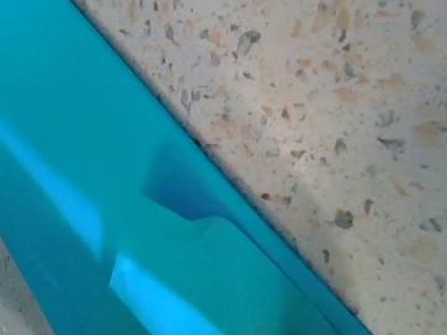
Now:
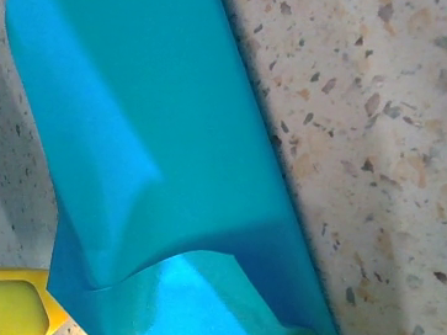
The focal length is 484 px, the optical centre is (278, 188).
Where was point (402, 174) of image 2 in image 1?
[215, 138]
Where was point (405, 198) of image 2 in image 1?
[223, 154]
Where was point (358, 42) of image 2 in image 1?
[161, 63]
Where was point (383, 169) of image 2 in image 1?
[204, 141]
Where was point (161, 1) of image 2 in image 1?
[42, 100]
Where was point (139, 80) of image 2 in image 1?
[44, 165]
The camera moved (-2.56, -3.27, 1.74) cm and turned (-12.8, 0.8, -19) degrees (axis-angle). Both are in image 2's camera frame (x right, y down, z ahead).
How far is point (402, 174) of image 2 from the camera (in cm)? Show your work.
In image 1: (215, 138)
Lens distortion: small
With the camera's turn undone = (215, 138) rotated by (12.8, -0.8, 19) degrees = (244, 6)
Disparity in y = 6 - 174 = -168 px
Pixels from centre = 6 - 188 = -182 px
Depth = (focal length · move down - pixels from centre · move ahead) / disparity = (484 · (-3.27) - (-182) · 1.74) / (-168) = (-1582.68 - (-316.68)) / (-168) = -1266 / (-168) = 7.5 cm
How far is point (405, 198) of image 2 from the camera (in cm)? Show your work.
In image 1: (223, 154)
Lens distortion: small
With the camera's turn undone = (223, 154) rotated by (12.8, -0.8, 19) degrees = (247, 25)
Disparity in y = 25 - 198 = -173 px
Pixels from centre = 25 - 188 = -163 px
Depth = (focal length · move down - pixels from centre · move ahead) / disparity = (484 · (-3.27) - (-163) · 1.74) / (-173) = (-1582.68 - (-283.62)) / (-173) = -1299.06 / (-173) = 7.5 cm
